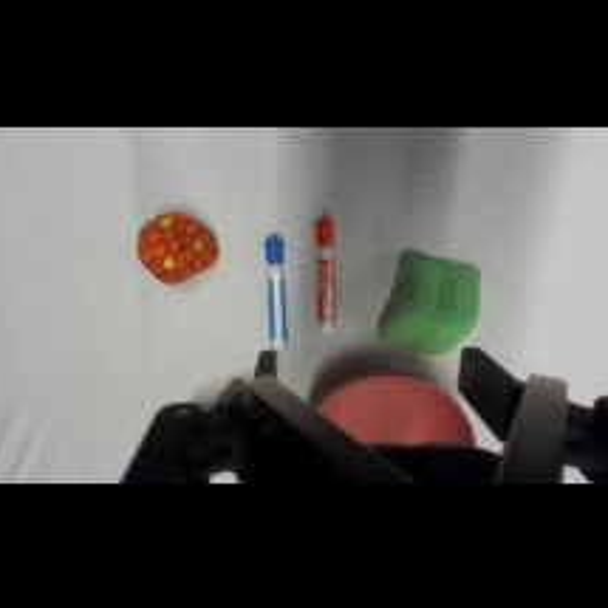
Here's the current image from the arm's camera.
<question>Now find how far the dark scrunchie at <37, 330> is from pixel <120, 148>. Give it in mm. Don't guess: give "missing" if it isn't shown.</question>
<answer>missing</answer>
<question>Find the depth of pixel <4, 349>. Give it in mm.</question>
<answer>around 409 mm</answer>
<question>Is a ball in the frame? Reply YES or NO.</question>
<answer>YES</answer>
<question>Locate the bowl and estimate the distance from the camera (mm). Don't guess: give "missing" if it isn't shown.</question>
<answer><394, 414>, 397 mm</answer>
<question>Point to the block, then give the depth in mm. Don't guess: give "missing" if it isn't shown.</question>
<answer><431, 301>, 327 mm</answer>
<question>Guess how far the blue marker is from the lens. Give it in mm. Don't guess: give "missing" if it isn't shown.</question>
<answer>around 362 mm</answer>
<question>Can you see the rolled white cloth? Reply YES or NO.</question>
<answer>NO</answer>
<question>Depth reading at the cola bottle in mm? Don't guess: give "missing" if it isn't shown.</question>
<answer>missing</answer>
